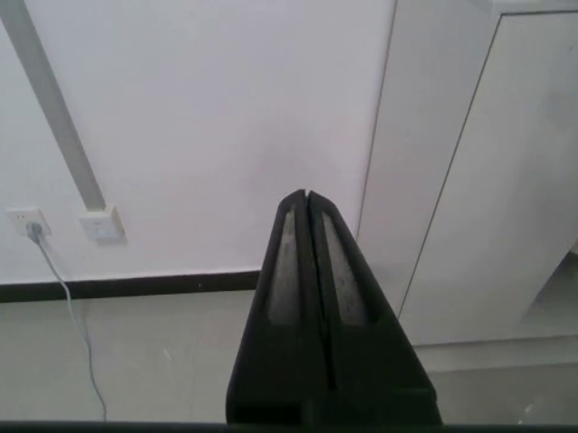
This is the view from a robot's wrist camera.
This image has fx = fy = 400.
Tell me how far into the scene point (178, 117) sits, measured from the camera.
about 61.5 cm
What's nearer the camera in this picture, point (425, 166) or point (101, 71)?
point (425, 166)
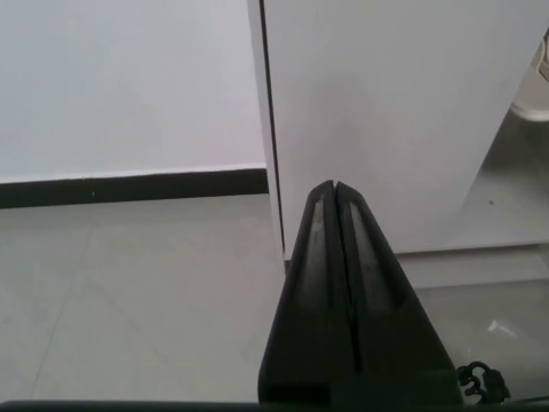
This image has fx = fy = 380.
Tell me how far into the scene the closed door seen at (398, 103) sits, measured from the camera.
about 30.1 cm
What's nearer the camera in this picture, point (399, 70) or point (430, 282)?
point (399, 70)
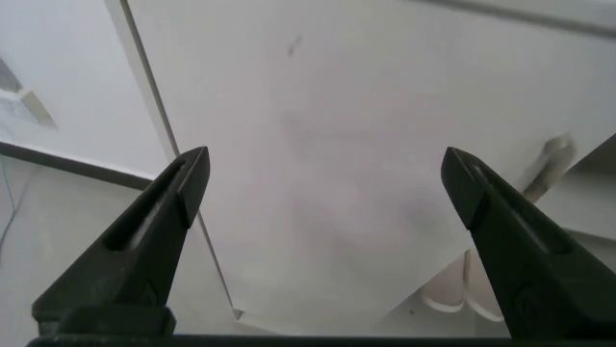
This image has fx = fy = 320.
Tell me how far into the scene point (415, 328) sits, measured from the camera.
about 56.5 cm
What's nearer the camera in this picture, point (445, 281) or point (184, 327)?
point (445, 281)
